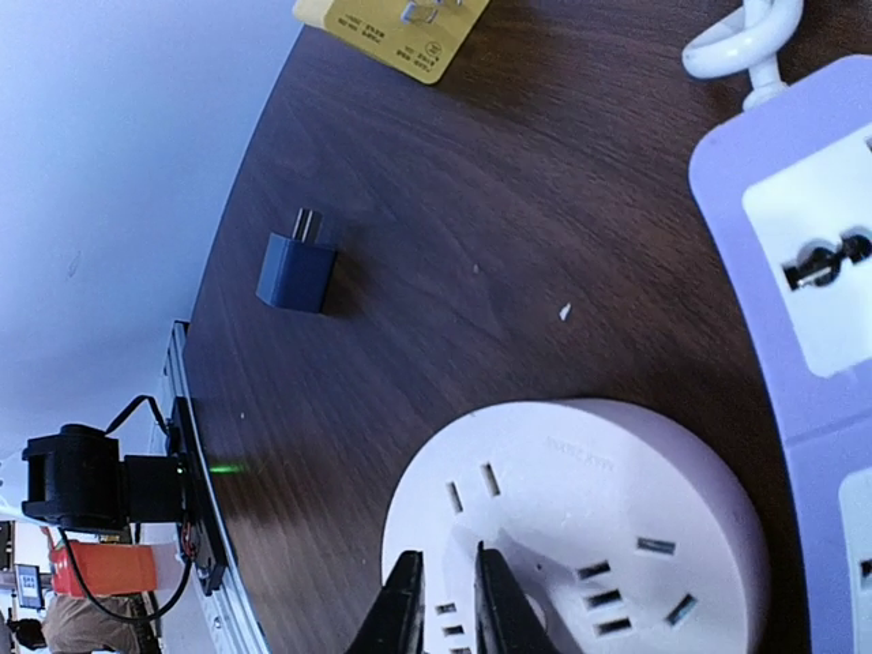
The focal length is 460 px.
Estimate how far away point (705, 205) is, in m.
0.07
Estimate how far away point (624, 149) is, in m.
0.12
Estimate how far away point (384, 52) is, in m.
0.16
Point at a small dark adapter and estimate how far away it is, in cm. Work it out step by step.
Pixel: (297, 262)
Endpoints: (287, 309), (312, 209)
Apparent span = √((312 − 287)² + (309 − 209)²) = 103 px
True span ≈ 5.0 cm
Depth = focal length × true span / apparent span = 460 × 5.0 / 103 = 22.3 cm
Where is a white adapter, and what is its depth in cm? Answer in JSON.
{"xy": [628, 534], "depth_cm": 7.5}
